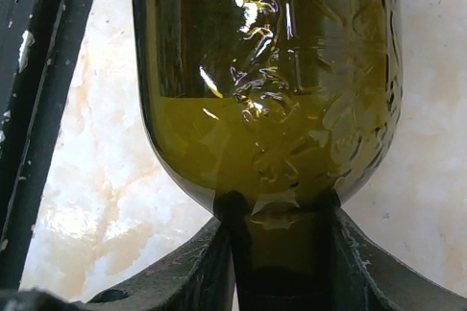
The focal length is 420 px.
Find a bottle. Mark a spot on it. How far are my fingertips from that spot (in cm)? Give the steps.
Where the fingertips would meet: at (282, 216), depth: about 14.9 cm
Bottle: at (266, 3), depth: about 10.2 cm
Forward = object depth - fingertip depth = 10.2 - 14.9 = -4.7 cm
Right of the fingertips: about -0.3 cm
Down from the fingertips: about -5.9 cm
Total distance = sqrt(forward^2 + right^2 + down^2) = sqrt((-4.7)^2 + (-0.3)^2 + (-5.9)^2) = 7.5 cm
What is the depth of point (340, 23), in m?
0.107
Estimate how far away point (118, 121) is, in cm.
18.9
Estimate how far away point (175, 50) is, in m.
0.108
